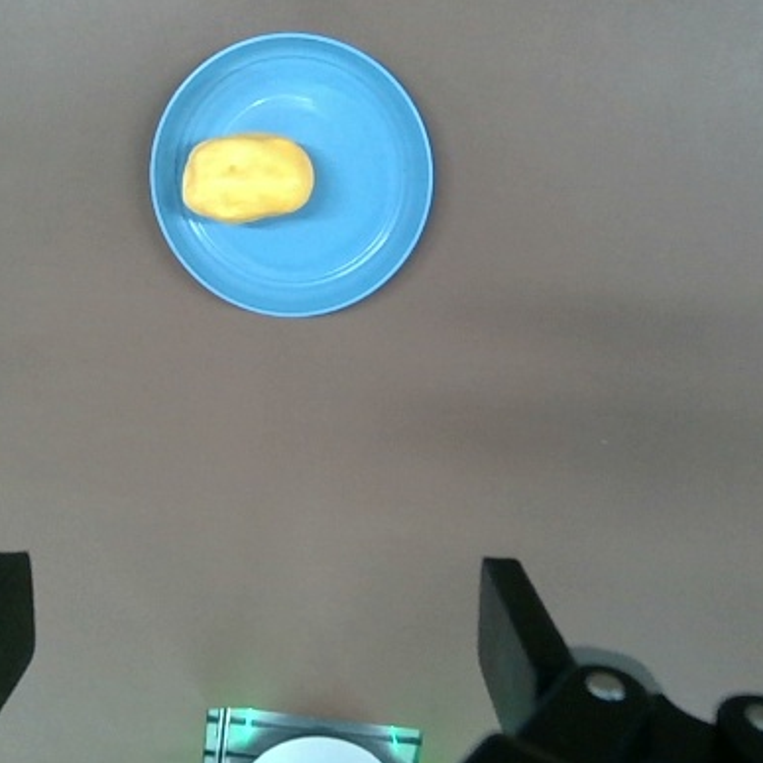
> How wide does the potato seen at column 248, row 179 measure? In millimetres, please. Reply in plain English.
For the potato seen at column 248, row 179, the width is 59 mm.
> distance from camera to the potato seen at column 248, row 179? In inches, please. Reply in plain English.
The z-distance from the camera to the potato seen at column 248, row 179 is 19.9 in.
